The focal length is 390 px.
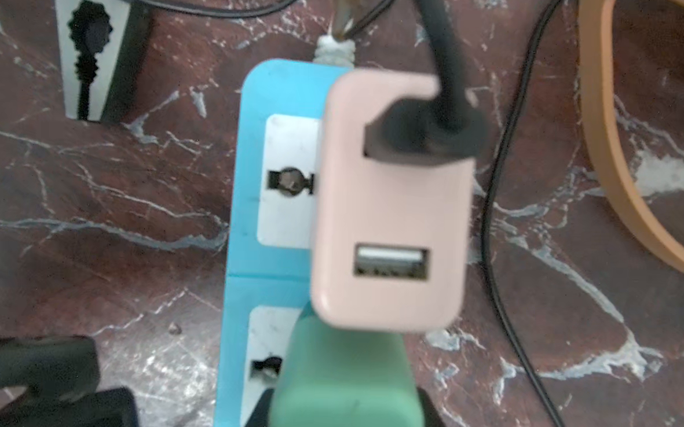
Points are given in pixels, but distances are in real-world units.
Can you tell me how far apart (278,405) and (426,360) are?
0.091 metres

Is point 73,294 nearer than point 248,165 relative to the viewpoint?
No

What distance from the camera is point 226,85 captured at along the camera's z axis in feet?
0.437

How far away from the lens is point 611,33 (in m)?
0.141

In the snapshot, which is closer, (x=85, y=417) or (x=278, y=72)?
(x=85, y=417)

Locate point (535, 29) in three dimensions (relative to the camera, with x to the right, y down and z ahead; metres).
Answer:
(0.070, -0.062, 0.137)

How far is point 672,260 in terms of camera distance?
0.142 meters

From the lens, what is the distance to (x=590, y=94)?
0.136m

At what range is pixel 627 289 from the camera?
15.0 centimetres

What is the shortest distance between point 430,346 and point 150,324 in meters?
0.100

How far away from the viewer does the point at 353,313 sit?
6.6 centimetres

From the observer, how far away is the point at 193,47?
13.1 centimetres

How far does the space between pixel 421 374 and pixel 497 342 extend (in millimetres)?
30

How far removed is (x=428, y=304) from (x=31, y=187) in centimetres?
13.8

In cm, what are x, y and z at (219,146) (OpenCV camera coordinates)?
(-4.3, -2.2, 13.5)

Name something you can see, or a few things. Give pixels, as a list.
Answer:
- black USB cable [434, 24]

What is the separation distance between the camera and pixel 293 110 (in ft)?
0.345

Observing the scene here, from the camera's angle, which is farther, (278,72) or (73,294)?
(73,294)
